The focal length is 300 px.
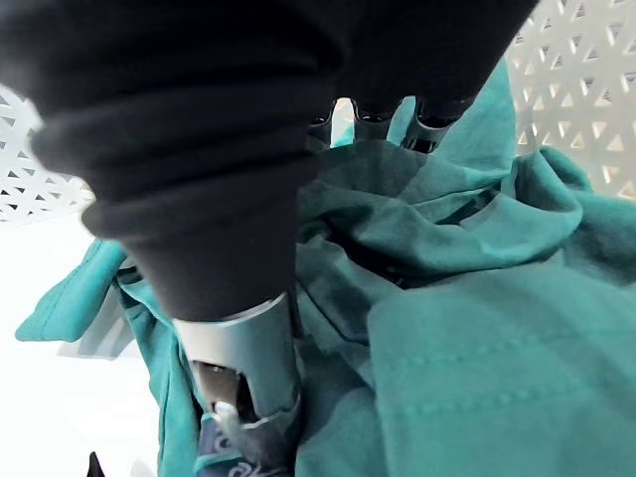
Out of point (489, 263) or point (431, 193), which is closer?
point (489, 263)

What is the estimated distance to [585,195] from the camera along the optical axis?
11.4 cm

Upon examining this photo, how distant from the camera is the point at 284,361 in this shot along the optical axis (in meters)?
0.071

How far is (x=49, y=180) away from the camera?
0.212m

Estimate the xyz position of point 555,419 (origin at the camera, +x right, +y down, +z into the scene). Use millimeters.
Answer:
(57, 40, 69)

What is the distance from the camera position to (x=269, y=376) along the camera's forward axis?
69 mm

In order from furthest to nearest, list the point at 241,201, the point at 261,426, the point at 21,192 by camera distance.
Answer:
the point at 21,192
the point at 261,426
the point at 241,201

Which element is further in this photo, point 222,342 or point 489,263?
point 489,263

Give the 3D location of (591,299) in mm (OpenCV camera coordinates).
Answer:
(76, 13, 80)

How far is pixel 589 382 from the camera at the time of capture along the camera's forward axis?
0.071 metres

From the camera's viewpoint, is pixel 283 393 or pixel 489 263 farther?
pixel 489 263

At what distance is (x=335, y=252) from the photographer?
107 millimetres

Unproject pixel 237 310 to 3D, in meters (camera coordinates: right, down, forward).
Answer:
(-0.015, 0.013, 0.063)

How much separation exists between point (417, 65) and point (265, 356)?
7.3cm

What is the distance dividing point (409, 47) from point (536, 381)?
0.083 meters

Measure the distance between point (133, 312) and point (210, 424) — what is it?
0.094 metres

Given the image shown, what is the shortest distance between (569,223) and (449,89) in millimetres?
70

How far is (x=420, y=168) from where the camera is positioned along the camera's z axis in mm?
123

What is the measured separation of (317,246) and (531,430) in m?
0.077

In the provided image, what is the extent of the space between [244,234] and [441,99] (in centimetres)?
6.8

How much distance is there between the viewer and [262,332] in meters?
0.064

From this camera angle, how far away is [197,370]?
68mm

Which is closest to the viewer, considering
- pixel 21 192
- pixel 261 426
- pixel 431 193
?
pixel 261 426
